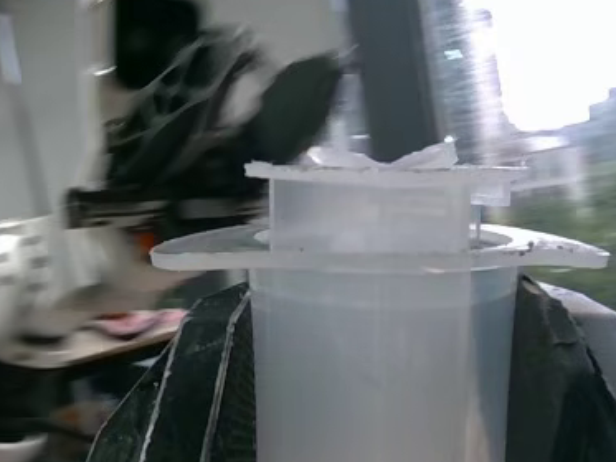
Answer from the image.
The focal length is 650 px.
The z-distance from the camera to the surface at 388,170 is eighty millimetres.
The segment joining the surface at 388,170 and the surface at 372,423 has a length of thirty-one millimetres.
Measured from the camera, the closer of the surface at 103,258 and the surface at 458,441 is the surface at 458,441.
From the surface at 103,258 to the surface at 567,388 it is two hundred twelve millimetres.
